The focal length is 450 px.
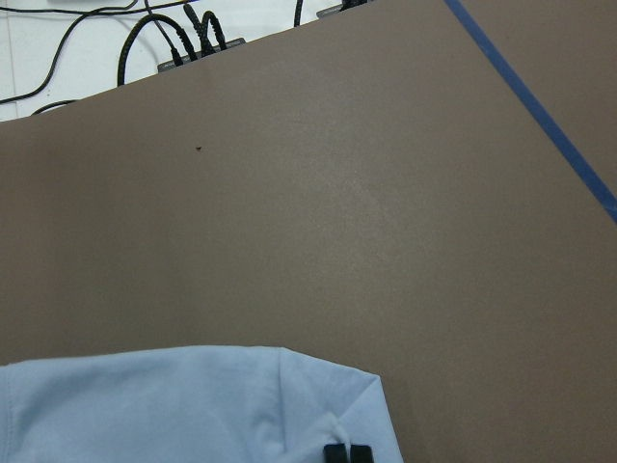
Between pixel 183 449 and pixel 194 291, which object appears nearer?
pixel 183 449

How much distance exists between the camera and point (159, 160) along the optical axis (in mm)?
298

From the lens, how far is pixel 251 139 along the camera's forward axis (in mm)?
300

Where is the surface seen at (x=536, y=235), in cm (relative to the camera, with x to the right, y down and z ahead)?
(13.0, 0.3, 25.6)

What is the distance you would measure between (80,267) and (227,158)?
0.112m

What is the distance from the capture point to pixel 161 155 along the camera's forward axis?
11.80 inches

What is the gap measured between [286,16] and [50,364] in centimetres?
42.3

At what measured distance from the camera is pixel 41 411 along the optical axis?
231mm

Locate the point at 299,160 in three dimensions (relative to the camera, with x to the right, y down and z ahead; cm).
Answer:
(-0.7, -4.5, 29.0)

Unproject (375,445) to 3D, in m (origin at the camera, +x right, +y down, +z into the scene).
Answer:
(0.029, 0.096, 0.198)

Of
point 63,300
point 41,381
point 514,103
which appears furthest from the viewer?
point 514,103

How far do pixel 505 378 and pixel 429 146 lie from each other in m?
0.146

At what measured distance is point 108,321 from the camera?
25.0cm

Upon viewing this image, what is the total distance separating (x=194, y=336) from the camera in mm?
243

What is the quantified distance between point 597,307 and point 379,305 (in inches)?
4.51

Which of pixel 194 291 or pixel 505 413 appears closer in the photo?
pixel 505 413

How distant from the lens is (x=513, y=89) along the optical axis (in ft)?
0.997

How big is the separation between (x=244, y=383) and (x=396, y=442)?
0.262 feet

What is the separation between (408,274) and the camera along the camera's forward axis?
0.250 meters

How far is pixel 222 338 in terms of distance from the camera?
0.793 feet

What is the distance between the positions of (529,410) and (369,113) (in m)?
0.200

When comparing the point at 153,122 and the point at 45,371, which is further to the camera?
the point at 153,122

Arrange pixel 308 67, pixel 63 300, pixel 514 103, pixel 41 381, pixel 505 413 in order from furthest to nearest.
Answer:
1. pixel 308 67
2. pixel 514 103
3. pixel 63 300
4. pixel 41 381
5. pixel 505 413
